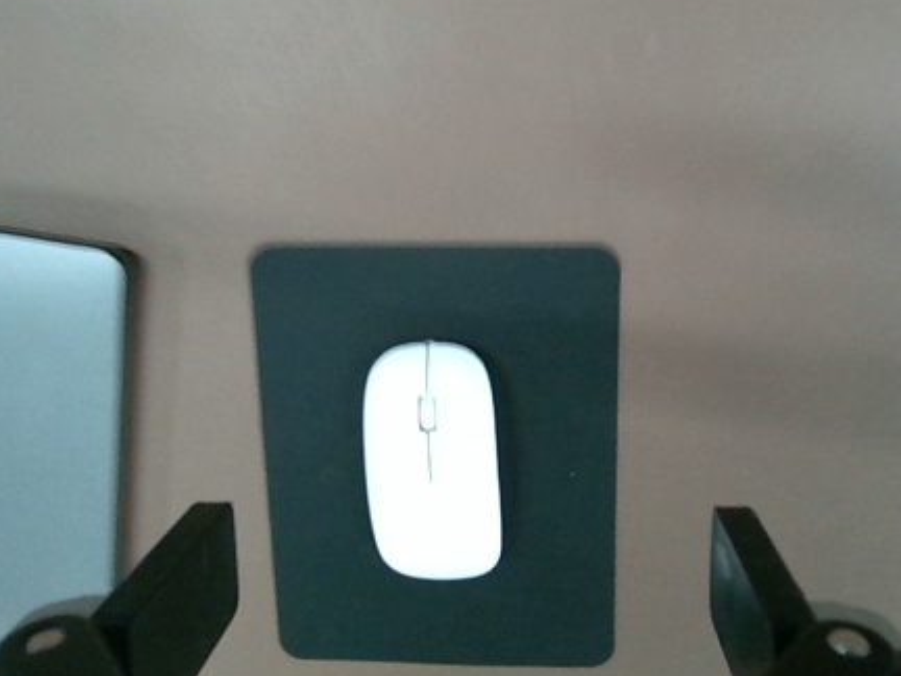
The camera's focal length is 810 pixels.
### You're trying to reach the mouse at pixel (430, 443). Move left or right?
left

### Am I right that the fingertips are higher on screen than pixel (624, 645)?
yes

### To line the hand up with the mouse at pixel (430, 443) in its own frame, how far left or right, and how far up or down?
left 0.030m; down 0.040m

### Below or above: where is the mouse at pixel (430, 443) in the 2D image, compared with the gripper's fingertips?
above

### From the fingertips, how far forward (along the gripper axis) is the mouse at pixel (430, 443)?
0.182m

